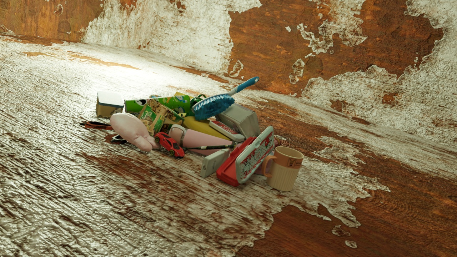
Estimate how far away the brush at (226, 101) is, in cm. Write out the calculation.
Edges: (191, 108), (259, 79)
Actual size across the line of sight ≈ 27.7 cm
Size in pixels = √((259 − 191)² + (108 − 79)²) = 74 px
Focal length ≈ 330 px
Distance = focal length × actual size ÷ size in pixels = 330 × 27.7 ÷ 74 = 123.5 cm
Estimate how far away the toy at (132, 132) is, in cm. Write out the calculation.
Edges: (114, 114), (157, 148)
Actual size across the line of sight ≈ 16.2 cm
Size in pixels = √((157 − 114)² + (148 − 114)²) = 55 px
Distance = focal length × actual size ÷ size in pixels = 330 × 16.2 ÷ 55 = 97.2 cm
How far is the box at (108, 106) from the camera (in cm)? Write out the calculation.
Edges: (96, 105), (124, 105)
Actual size across the line of sight ≈ 10.1 cm
Size in pixels = 124 − 96 = 28 px
Distance = focal length × actual size ÷ size in pixels = 330 × 10.1 ÷ 28 = 119.0 cm
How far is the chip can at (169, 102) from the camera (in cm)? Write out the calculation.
Edges: (124, 104), (190, 104)
Actual size across the line of sight ≈ 24.3 cm
Size in pixels = 190 − 124 = 66 px
Distance = focal length × actual size ÷ size in pixels = 330 × 24.3 ÷ 66 = 121.5 cm
